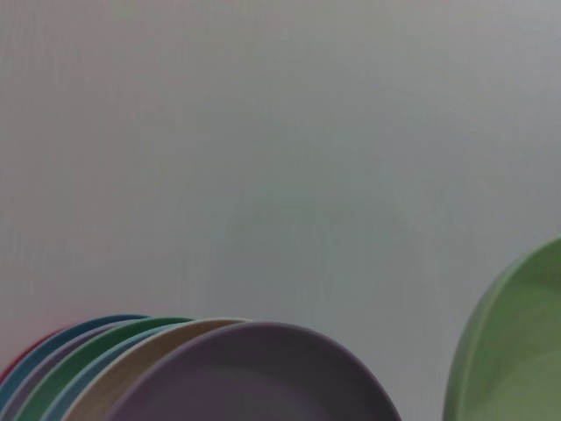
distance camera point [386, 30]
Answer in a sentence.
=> The camera is 49.4 centimeters from point [386, 30].
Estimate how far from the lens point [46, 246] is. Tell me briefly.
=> Depth: 43.6 centimeters.
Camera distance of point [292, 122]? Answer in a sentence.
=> It's 46.7 centimeters away.
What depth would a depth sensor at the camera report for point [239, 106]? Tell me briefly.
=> Roughly 46.4 centimeters from the viewpoint.
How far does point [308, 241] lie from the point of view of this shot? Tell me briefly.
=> About 45.1 centimeters from the camera.
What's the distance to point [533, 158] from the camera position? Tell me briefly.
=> 50.1 centimeters or so.
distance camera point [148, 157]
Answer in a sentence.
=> The depth is 45.4 centimeters.
